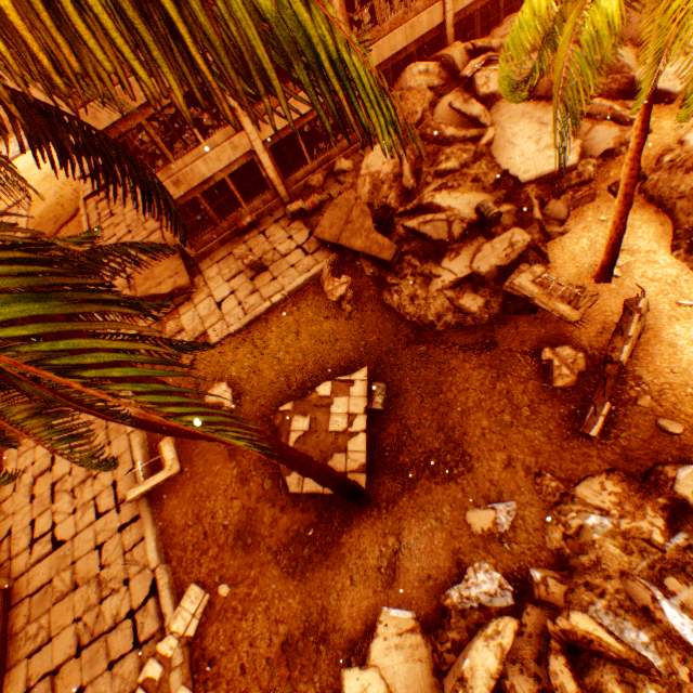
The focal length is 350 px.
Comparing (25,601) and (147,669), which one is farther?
(25,601)

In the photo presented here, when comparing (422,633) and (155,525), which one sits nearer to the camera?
(422,633)

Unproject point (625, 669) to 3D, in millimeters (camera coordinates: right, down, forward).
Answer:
(4278, 4959, 5316)

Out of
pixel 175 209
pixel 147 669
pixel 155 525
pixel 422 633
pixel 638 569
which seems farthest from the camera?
pixel 155 525

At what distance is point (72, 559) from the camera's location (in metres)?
11.0

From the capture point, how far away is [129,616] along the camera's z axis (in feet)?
31.4

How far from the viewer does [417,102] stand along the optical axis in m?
14.4

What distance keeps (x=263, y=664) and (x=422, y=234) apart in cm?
1274

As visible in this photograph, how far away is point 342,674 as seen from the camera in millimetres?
6770

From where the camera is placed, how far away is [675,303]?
8734 millimetres

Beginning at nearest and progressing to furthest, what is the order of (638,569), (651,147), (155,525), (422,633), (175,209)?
(175,209), (638,569), (422,633), (155,525), (651,147)

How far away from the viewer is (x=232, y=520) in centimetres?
1002

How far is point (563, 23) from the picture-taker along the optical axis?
7.17 metres

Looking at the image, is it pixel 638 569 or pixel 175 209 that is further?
pixel 638 569

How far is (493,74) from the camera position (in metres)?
13.5

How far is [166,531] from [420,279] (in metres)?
11.5

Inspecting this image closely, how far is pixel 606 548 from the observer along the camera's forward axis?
6.64m

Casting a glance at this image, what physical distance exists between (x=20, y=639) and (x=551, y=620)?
14.4 m

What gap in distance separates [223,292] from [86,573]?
1035cm

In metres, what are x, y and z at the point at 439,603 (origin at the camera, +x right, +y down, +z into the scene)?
(1.97, 5.47, 7.37)

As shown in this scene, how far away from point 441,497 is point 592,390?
453cm

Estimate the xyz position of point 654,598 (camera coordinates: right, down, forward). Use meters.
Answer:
(5.14, 4.20, 5.78)

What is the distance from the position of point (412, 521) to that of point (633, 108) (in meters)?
9.79
